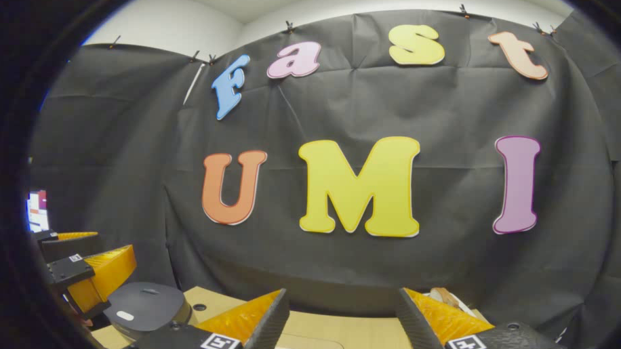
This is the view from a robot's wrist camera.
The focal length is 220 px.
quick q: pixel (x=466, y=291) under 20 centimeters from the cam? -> Nope.
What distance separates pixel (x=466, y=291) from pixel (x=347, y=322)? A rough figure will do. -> About 40 centimeters.
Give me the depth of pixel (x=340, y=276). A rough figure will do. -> About 59 centimeters.
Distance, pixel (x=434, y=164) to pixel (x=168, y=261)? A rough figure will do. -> About 130 centimeters.
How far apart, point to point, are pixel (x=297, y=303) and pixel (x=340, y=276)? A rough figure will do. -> About 23 centimeters.
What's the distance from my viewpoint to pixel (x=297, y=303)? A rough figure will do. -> About 66 centimeters.
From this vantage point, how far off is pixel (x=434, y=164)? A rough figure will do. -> About 52 centimeters.
